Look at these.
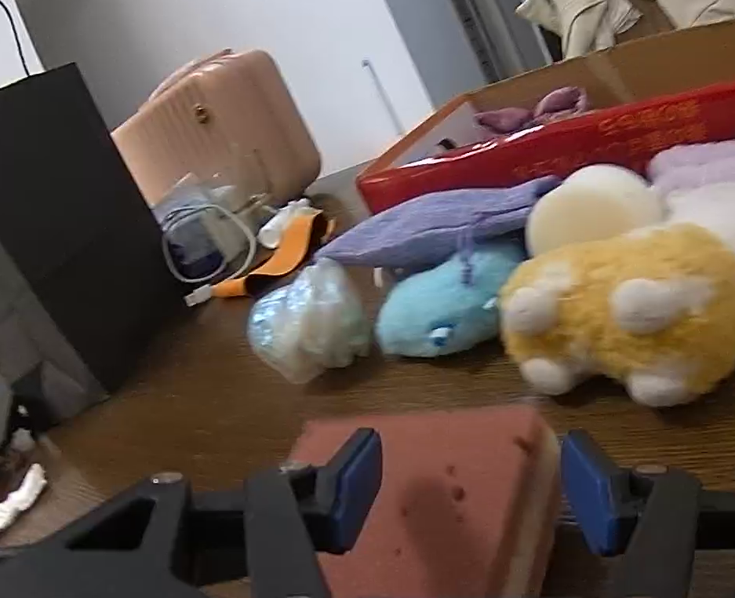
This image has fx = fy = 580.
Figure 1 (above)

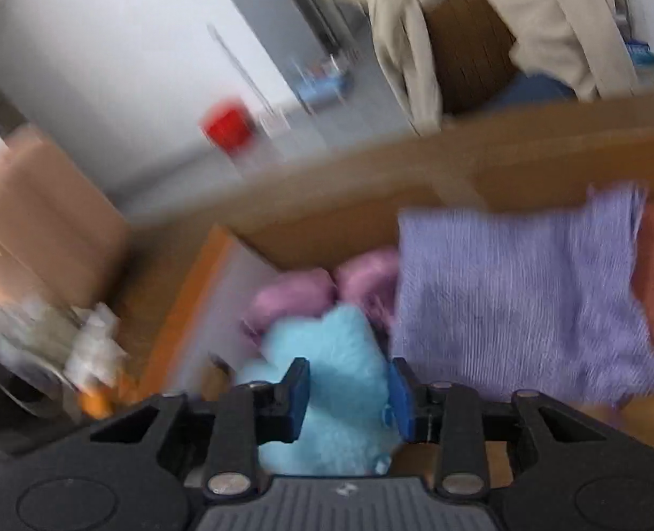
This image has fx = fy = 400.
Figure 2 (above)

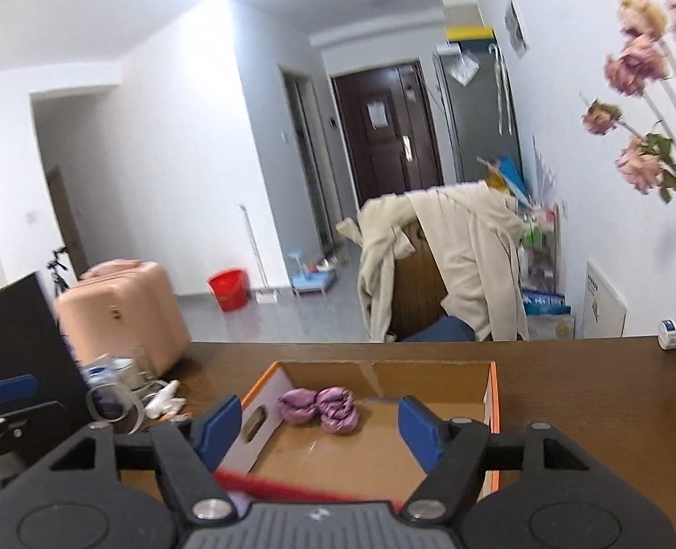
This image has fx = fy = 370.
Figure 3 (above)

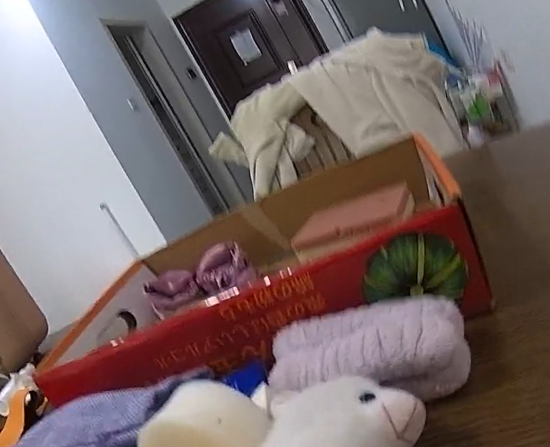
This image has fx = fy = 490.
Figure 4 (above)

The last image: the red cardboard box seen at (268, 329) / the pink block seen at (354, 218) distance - 16.9 centimeters
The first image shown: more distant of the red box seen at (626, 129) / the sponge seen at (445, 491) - the red box
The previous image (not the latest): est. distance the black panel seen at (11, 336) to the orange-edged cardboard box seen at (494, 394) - 70.3 centimeters
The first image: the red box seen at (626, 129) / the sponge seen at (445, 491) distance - 23.8 centimeters
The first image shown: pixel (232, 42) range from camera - 318.3 centimeters
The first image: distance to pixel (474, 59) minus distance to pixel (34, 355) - 289.9 centimeters
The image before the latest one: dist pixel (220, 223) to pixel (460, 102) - 222.6 centimeters
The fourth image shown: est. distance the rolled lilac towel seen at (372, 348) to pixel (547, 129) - 45.7 centimeters
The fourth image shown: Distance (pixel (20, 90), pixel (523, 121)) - 275.3 centimeters
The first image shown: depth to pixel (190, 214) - 70.2 centimeters
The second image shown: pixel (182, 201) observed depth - 263.2 centimeters
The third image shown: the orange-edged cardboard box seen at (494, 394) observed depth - 38.0 centimeters
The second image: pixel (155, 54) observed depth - 238.5 centimeters
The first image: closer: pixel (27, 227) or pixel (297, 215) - pixel (27, 227)
